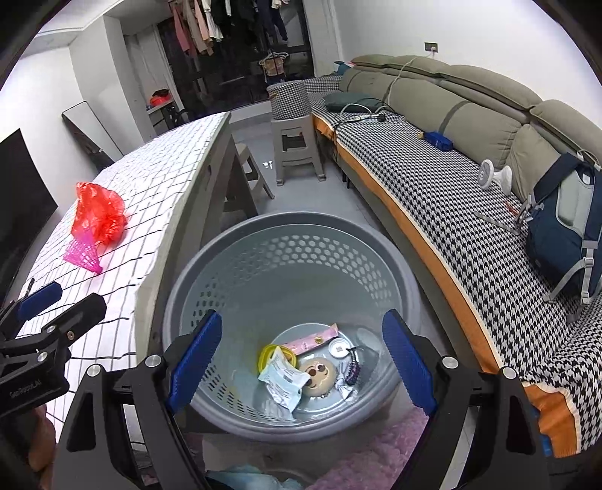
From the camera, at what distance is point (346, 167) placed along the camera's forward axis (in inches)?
51.32

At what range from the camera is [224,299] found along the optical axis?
1.032 feet

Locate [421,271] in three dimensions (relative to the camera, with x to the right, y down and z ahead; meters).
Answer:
(0.439, 0.053, 0.773)

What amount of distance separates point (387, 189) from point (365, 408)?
0.815 metres

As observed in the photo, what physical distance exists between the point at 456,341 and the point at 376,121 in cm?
125.9

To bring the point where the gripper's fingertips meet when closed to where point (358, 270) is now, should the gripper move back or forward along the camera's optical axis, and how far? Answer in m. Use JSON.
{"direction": "forward", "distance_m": 0.170}

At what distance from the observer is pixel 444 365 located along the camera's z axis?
0.064 m

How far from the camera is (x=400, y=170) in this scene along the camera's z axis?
0.783 metres

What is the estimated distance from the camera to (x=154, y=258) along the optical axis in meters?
0.240

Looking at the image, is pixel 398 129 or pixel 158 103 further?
pixel 158 103

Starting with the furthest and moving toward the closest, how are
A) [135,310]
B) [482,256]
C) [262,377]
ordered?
[482,256], [262,377], [135,310]

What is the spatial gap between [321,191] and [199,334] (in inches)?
61.13

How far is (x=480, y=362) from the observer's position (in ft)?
1.376

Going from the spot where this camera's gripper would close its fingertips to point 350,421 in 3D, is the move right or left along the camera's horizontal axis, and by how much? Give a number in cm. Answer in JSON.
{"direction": "right", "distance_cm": 3.3}

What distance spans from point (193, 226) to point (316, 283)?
22.4 centimetres

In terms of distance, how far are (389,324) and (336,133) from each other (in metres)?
1.342

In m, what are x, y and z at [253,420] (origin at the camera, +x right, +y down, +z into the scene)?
(-0.041, 0.137, 0.157)

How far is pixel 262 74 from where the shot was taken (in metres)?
2.664

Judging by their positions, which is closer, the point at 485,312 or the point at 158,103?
the point at 485,312

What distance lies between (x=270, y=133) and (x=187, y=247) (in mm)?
2676

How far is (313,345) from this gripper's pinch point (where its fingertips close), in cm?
31.0

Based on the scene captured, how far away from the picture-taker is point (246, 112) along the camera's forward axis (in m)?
3.101

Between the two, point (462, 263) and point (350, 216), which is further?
point (350, 216)

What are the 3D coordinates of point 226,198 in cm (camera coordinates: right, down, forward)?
(-39.7, -31.3, 114.8)

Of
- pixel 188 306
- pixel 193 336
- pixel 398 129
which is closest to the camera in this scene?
pixel 193 336

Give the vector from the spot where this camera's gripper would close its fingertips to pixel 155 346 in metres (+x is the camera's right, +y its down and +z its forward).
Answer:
(-0.150, 0.054, 0.059)

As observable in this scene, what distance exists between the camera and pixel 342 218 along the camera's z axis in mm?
271
